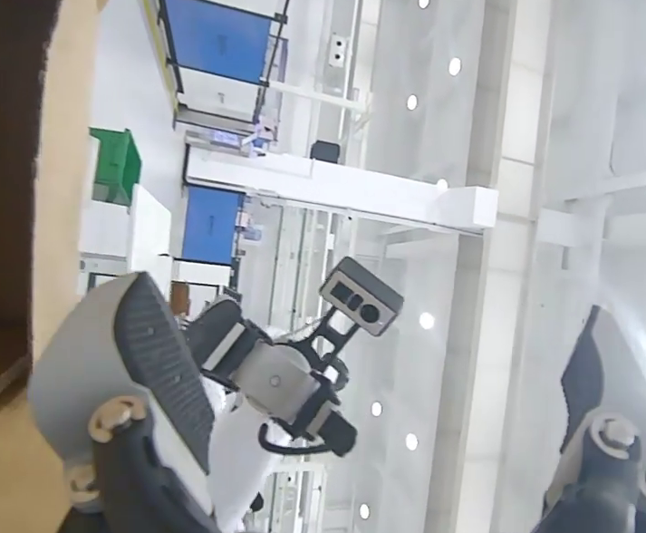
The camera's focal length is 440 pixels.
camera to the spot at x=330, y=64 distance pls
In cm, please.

Looks like 641.2 cm.

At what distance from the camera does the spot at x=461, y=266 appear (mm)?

Maybe 5791 mm.

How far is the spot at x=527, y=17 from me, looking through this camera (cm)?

Roughly 499.3 cm from the viewpoint.

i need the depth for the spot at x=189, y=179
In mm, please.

About 5615 mm.

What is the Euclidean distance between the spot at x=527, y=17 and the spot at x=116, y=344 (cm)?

~625.8 cm

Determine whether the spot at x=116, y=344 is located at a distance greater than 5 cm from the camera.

yep

